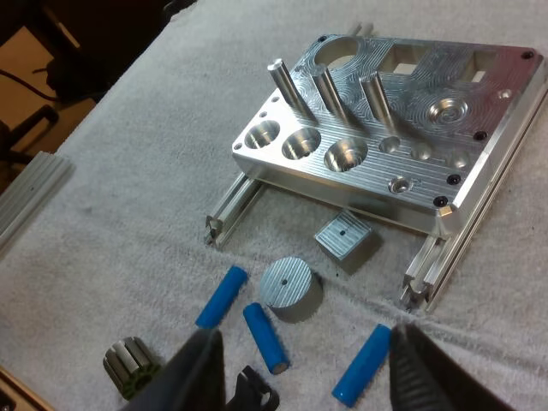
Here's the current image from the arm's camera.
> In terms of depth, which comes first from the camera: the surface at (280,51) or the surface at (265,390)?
The surface at (265,390) is the nearer one.
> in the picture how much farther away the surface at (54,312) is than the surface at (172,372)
49.3 cm farther.
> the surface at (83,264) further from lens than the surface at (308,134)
Yes.
